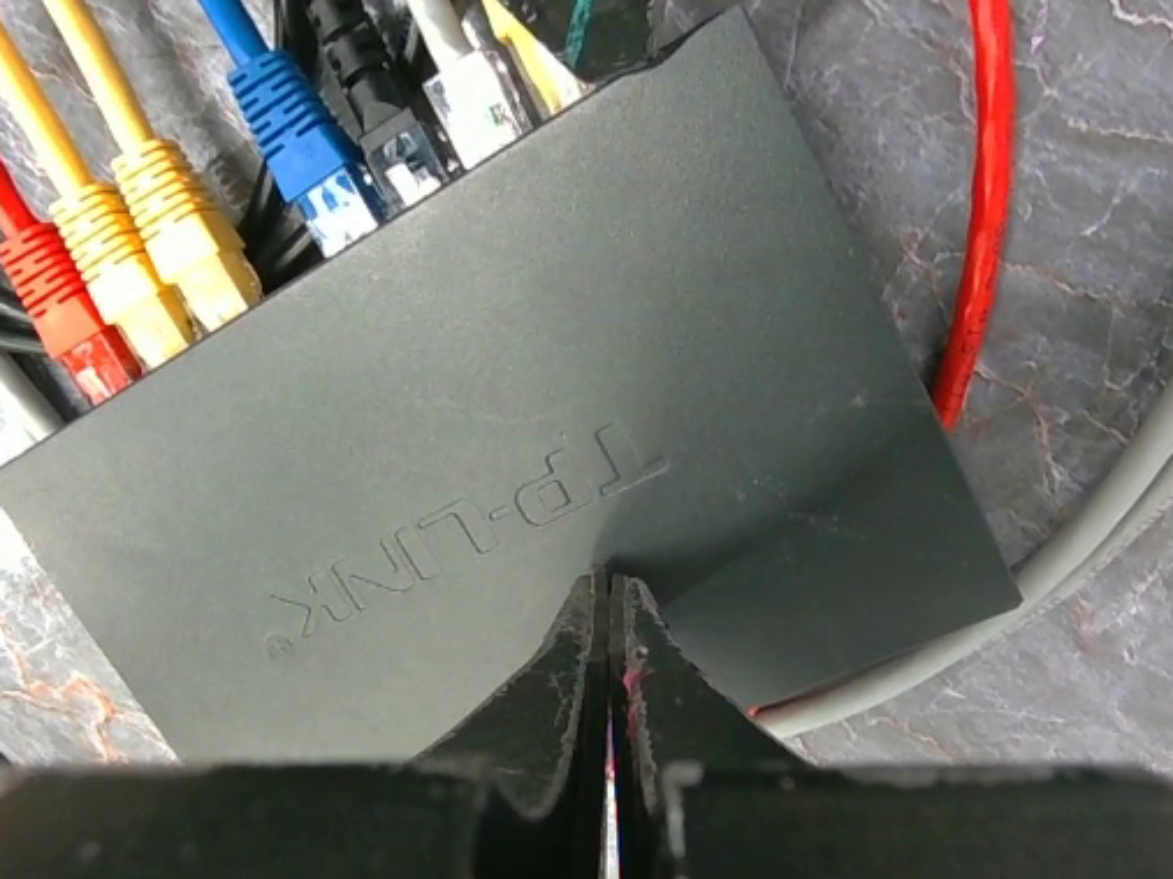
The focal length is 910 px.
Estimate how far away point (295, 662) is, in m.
0.169
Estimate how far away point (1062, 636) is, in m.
0.177
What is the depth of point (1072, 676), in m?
0.179
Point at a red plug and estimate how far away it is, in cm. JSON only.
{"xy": [89, 346], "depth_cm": 16.6}
